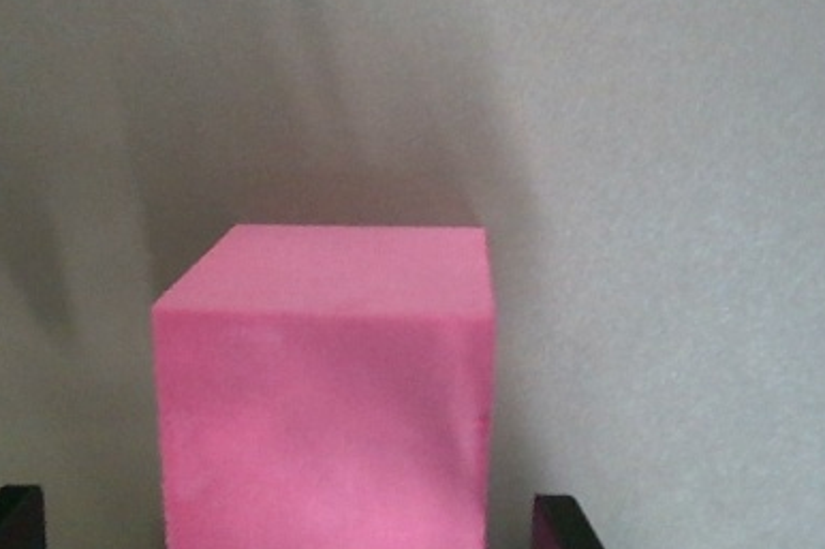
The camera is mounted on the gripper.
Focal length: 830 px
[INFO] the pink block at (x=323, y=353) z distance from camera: 0.142 m
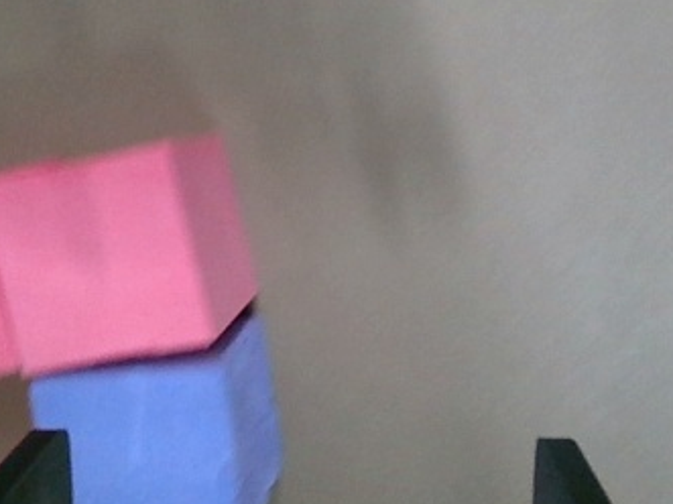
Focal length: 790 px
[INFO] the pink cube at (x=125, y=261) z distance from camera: 0.226 m
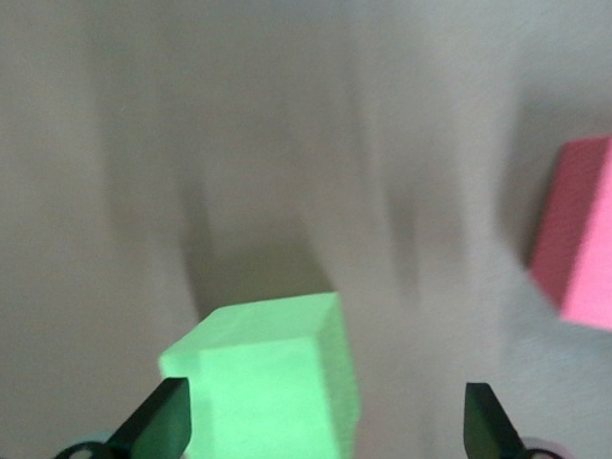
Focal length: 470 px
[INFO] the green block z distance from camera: 0.163 m
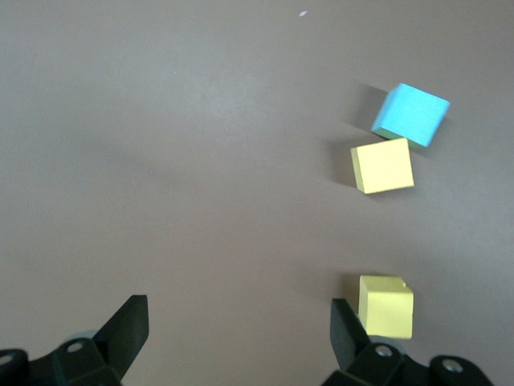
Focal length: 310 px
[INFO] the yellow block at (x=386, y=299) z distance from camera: 0.411 m
